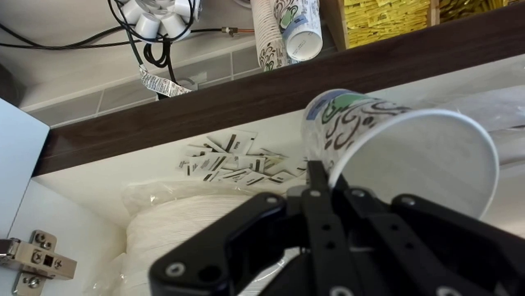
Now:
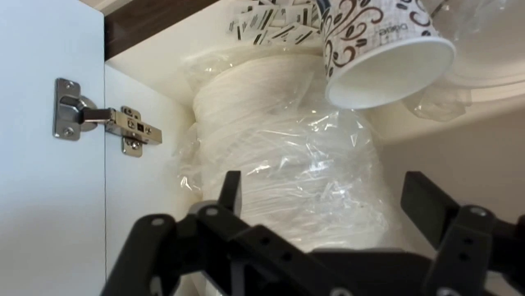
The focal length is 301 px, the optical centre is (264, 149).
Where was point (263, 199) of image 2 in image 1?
out of view
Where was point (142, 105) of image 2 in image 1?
[63, 228]
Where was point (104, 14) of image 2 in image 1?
[50, 126]
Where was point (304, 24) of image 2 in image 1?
[256, 171]
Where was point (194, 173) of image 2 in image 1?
out of view
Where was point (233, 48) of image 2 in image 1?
[181, 181]
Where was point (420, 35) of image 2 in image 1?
hidden
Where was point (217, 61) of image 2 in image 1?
[162, 192]
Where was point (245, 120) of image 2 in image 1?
hidden
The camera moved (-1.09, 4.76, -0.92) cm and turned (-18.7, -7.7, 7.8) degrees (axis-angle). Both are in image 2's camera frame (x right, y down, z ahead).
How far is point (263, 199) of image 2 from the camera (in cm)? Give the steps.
Match in image 1: out of view, so can't triangulate
Depth ≈ 28.8 cm
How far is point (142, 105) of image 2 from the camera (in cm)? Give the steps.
Match in image 1: (63, 228)
Lens distortion: small
Without the rotation = (63, 228) rotated by (18.7, 7.7, -7.8) degrees = (128, 147)
Shift in y = 147 − 105 = 42 px
Pixels from centre = 147 − 149 = -2 px
Depth = (focal length × move down − pixels from centre × move ahead) / shift = (301 × 4.76 − (-2) × (-0.92)) / 42 = (1432.76 − 1.84) / 42 = 1430.92 / 42 = 34.1 cm
